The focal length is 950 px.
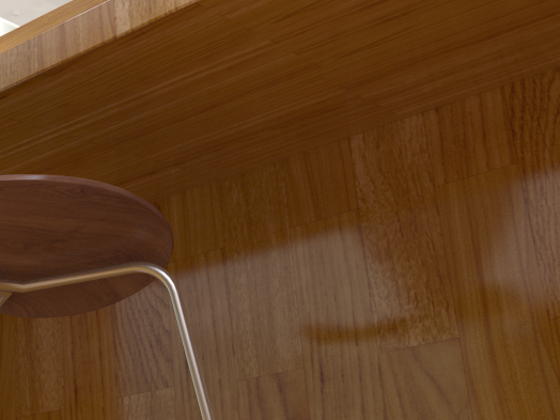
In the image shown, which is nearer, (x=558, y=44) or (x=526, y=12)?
(x=526, y=12)

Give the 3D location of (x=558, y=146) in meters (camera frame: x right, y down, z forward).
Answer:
(0.34, -0.08, 1.14)

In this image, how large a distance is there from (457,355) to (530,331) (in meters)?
0.10

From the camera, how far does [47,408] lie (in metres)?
1.59

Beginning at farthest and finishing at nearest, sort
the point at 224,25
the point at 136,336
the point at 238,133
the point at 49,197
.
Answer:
the point at 136,336
the point at 238,133
the point at 224,25
the point at 49,197

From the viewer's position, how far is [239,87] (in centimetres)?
112

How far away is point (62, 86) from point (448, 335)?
55 centimetres

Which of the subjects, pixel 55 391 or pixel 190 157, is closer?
pixel 190 157

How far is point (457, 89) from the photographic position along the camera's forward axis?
119 cm

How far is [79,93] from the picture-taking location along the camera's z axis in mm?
1089

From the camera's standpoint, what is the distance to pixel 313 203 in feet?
4.40

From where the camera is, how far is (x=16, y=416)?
163 cm

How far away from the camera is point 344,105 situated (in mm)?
1205

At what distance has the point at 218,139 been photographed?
128 cm

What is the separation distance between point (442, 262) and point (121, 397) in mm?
578

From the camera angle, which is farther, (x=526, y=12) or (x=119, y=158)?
(x=119, y=158)

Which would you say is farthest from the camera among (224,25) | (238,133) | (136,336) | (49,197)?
(136,336)

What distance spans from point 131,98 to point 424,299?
445 millimetres

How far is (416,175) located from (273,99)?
0.23 metres

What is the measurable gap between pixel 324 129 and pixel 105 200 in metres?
0.45

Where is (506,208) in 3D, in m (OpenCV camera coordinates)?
(0.28, 0.00, 1.17)

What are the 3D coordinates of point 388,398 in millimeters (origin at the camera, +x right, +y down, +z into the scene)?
(138, 238, 1223)

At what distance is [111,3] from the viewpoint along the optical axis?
3.21 ft
